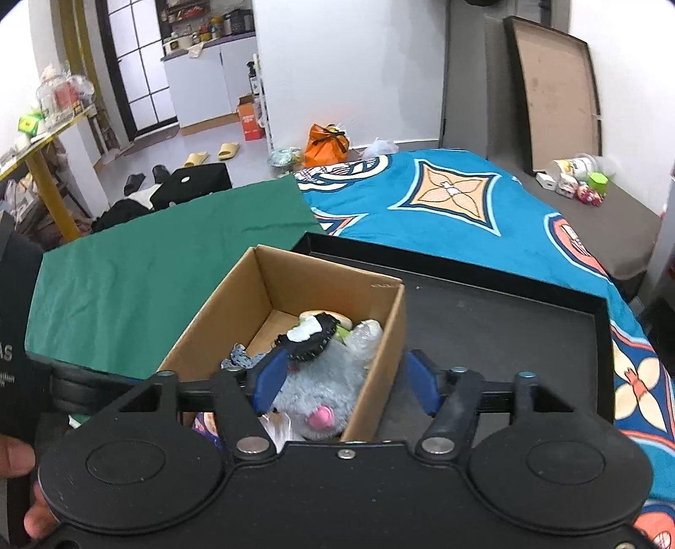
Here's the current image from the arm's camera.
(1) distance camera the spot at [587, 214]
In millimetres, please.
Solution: 494 mm
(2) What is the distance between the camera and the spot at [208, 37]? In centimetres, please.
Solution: 177.2 cm
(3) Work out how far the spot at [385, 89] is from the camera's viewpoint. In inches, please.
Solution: 50.9 in
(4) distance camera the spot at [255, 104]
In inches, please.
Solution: 65.4 in
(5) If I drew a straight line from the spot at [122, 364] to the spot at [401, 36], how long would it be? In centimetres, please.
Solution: 153.4 cm
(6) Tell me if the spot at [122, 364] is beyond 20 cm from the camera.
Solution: Yes
